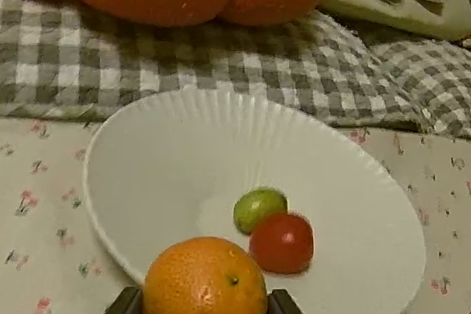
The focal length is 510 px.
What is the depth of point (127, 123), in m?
0.316
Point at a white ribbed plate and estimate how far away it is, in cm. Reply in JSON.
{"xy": [169, 165], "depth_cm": 32.3}
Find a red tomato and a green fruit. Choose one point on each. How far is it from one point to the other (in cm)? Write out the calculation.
Red tomato: pixel (281, 241), depth ≈ 28.2 cm
Green fruit: pixel (255, 204), depth ≈ 30.5 cm
Offset in the image plane ≈ 2.4 cm
Depth offset = 30.5 − 28.2 = 2.3 cm
Total distance = √(offset in the image plane² + depth offset²) = √(2.4² + 2.3²) = 3.3 cm
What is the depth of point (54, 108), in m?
0.345
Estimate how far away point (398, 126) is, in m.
0.449
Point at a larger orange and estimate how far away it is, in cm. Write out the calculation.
Location: (203, 296)
Edge pixels: (143, 302), (266, 302)
Apparent span = 266 − 143 = 123 px
Real span ≈ 3.6 cm
Depth = focal length × real span / apparent span = 510 × 3.6 / 123 = 14.9 cm
